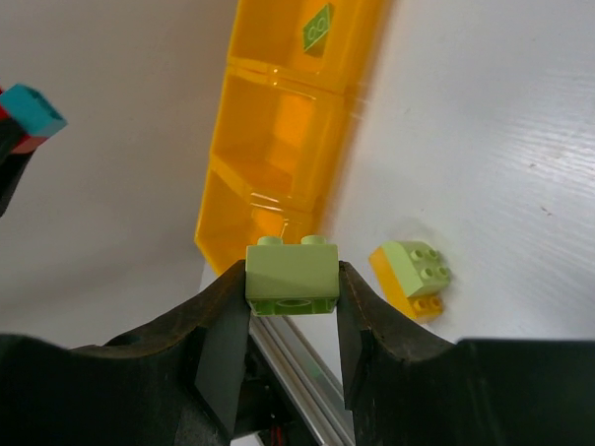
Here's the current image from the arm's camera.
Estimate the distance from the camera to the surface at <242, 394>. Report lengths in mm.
~470 mm

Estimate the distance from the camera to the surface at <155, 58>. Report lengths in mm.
~537 mm

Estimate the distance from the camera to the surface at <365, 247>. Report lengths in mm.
~368 mm

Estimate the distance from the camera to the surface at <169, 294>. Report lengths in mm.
~710 mm

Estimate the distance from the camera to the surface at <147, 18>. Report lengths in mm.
~513 mm

